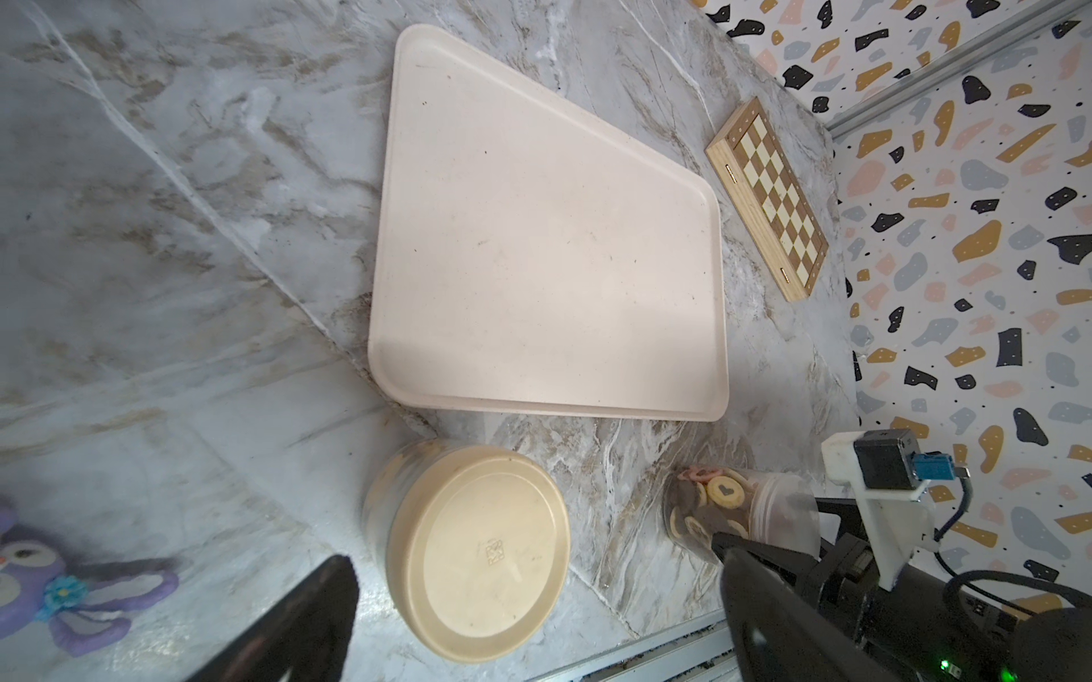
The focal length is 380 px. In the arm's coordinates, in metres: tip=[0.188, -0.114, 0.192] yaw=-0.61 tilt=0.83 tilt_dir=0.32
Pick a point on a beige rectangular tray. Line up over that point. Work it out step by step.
Beige rectangular tray: pixel (532, 237)
Spot straight below the gripper: (444, 515)
Gap right in the picture ~ 0.104 m
Gap up in the picture ~ 0.178 m
Picture right, in the arm's axes = (cos(yaw), sin(yaw)) = (cos(-0.61), sin(-0.61)) = (0.820, -0.573)
Picture up, in the arm's axes = (-sin(yaw), cos(yaw)) = (0.573, 0.820)
Move = gap right * picture right + gap up * picture up = 0.104 * (0.820, -0.573) + 0.178 * (0.573, 0.820) = (0.187, 0.086) m
Goal = tip + move = (0.188, -0.114) + (0.187, 0.086) = (0.375, -0.028) m
Distance to move = sqrt(0.187**2 + 0.086**2) = 0.206 m
Lined up already (within 0.02 m)? 0.206 >= 0.02, so no
